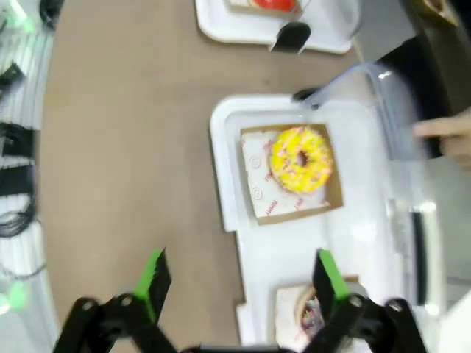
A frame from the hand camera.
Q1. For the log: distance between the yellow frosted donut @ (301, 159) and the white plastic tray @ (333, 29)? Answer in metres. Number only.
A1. 0.322

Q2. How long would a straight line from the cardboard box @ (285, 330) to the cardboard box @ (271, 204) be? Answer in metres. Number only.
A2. 0.188

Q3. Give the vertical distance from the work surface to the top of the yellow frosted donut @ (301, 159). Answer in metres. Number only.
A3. 0.040

